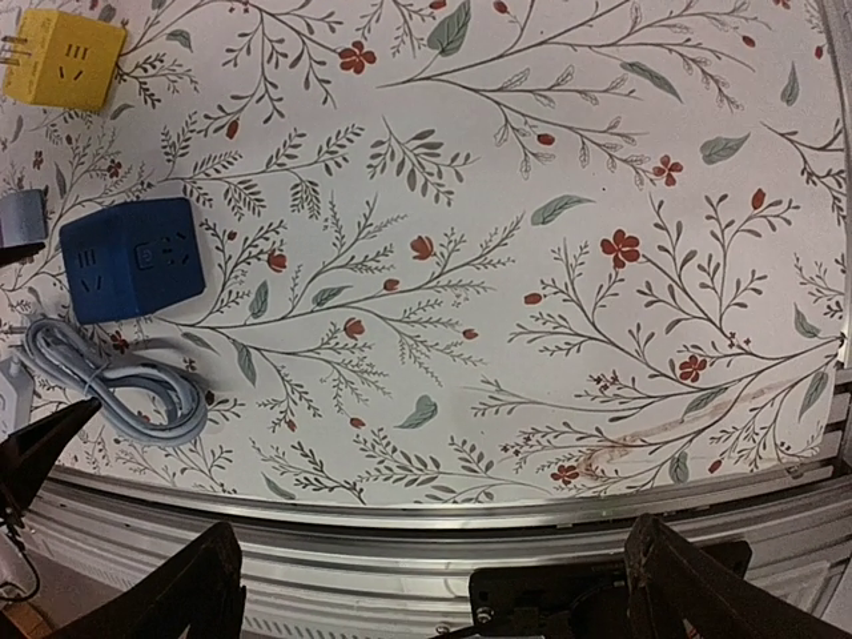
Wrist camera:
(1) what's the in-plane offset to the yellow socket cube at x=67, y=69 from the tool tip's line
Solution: To point right at the yellow socket cube at x=67, y=69, I need to shift 21.9 centimeters to the left and 14.5 centimeters up.
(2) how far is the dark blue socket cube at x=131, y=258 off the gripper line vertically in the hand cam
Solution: In the gripper's own frame, the dark blue socket cube at x=131, y=258's up/down displacement from the approach line is 3.3 centimeters up.
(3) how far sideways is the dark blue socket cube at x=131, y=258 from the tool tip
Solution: The lateral offset of the dark blue socket cube at x=131, y=258 from the gripper fingertips is 14.8 centimeters to the left.
